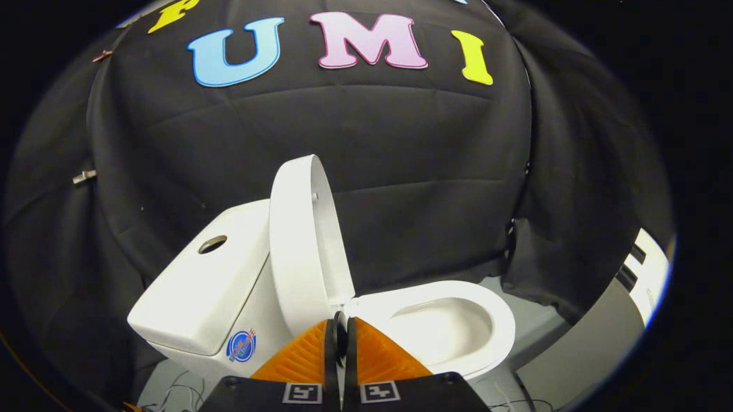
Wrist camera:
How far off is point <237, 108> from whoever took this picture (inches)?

21.6

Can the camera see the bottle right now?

No.

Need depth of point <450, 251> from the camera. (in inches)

38.8

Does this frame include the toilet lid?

Yes.

